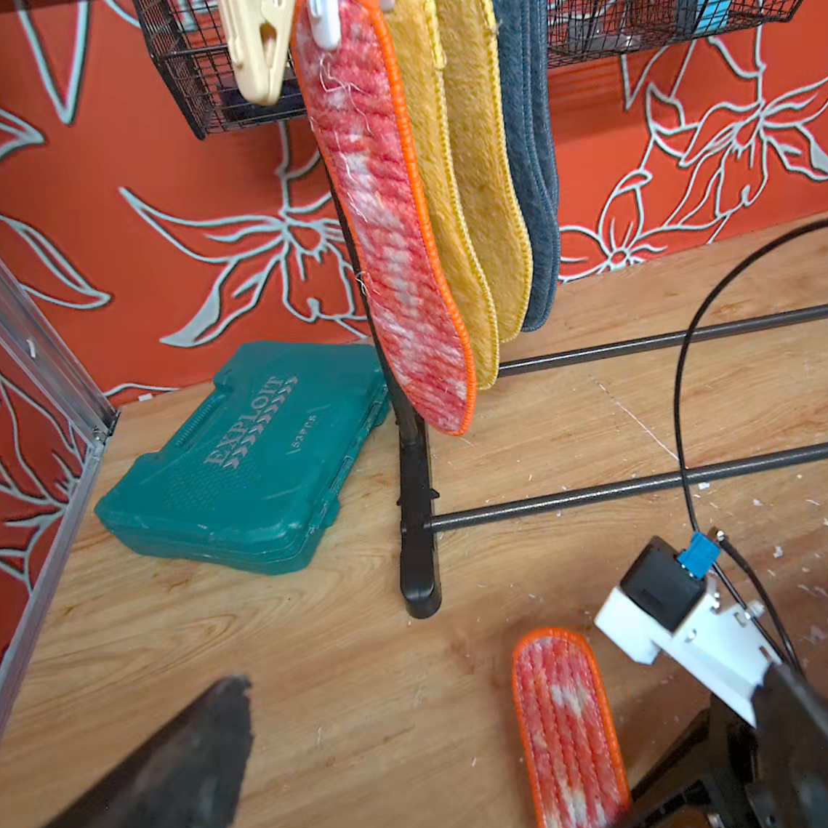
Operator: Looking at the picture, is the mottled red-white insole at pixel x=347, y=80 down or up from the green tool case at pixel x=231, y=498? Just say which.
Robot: up
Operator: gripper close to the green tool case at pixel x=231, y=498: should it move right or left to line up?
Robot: left
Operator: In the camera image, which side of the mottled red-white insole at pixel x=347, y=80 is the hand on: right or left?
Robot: right
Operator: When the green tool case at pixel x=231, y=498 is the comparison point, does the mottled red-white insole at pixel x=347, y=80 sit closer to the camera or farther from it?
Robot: closer
